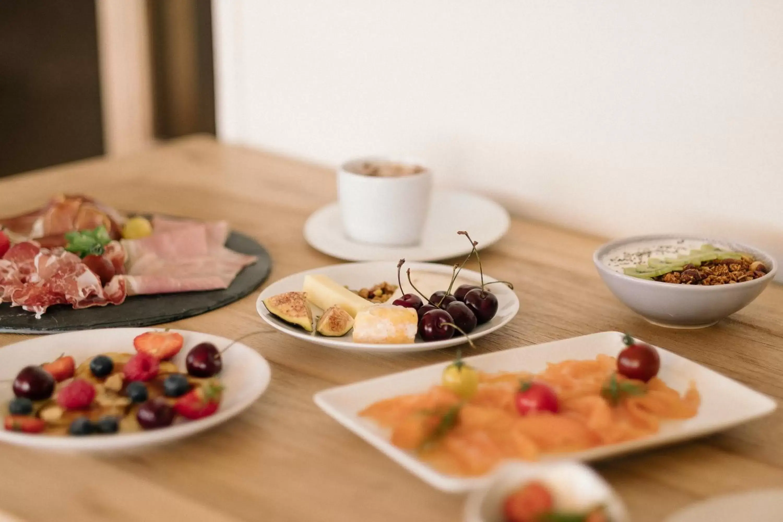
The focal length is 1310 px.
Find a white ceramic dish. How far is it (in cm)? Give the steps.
Position in the image: (536, 357)
Edge pixels: (323, 410), (768, 397)
Span in pixels = √((768 − 323)² + (410 − 397)²) = 445 px
True span ≈ 27.5 cm
Depth = focal length × true span / span in pixels = 1310 × 27.5 / 445 = 81.0 cm
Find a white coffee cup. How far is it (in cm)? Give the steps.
Position in the image: (384, 203)
Edge pixels: (337, 191), (426, 215)
Span in pixels = √((426 − 337)² + (215 − 191)²) = 92 px
True span ≈ 7.5 cm
Depth = focal length × true span / span in pixels = 1310 × 7.5 / 92 = 106.8 cm
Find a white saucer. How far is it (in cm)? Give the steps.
Position in the image: (389, 274)
Edge pixels: (255, 304), (518, 300)
Span in pixels = √((518 − 255)² + (304 − 300)²) = 263 px
True span ≈ 19.5 cm
Depth = focal length × true span / span in pixels = 1310 × 19.5 / 263 = 97.1 cm
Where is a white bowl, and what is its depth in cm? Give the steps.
Position in the image: (682, 296)
Edge pixels: (604, 281), (760, 292)
Span in pixels = √((760 − 604)² + (292 − 281)²) = 156 px
True span ≈ 10.9 cm
Depth = focal length × true span / span in pixels = 1310 × 10.9 / 156 = 91.5 cm
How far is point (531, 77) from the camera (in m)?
1.165
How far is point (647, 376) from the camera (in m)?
0.815
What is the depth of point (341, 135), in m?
1.357
